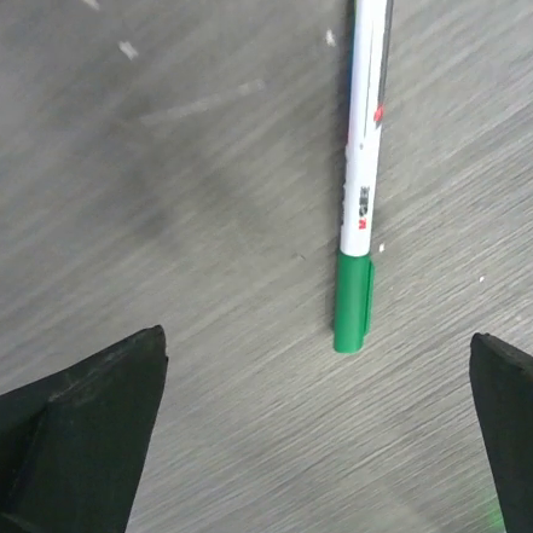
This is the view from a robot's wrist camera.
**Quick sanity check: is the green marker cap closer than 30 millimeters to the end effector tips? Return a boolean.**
false

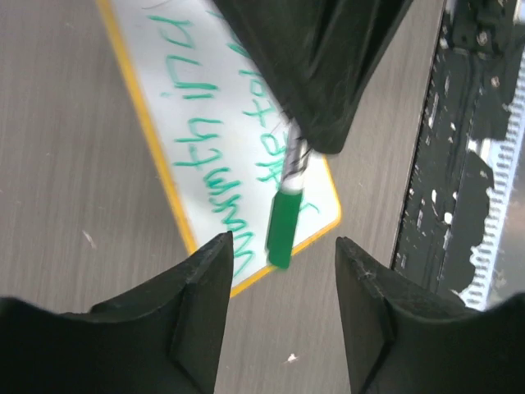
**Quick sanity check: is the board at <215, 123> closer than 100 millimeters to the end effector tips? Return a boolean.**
false

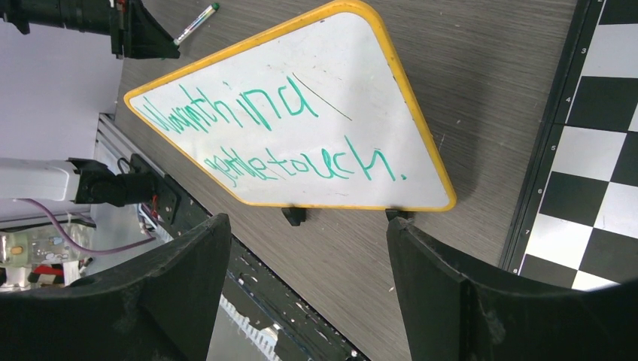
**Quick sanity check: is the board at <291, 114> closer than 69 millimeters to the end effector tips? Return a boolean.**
false

